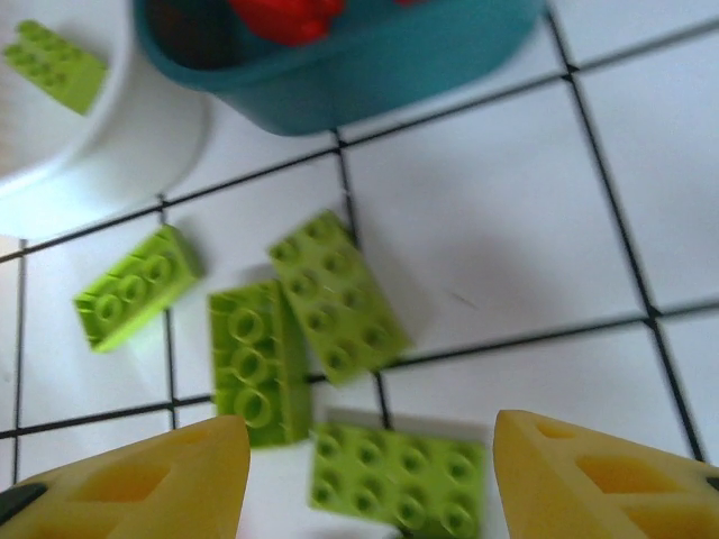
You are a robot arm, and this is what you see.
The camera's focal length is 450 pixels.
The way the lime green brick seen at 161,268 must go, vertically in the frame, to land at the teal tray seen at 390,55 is up.
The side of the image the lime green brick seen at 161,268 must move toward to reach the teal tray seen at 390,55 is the right.
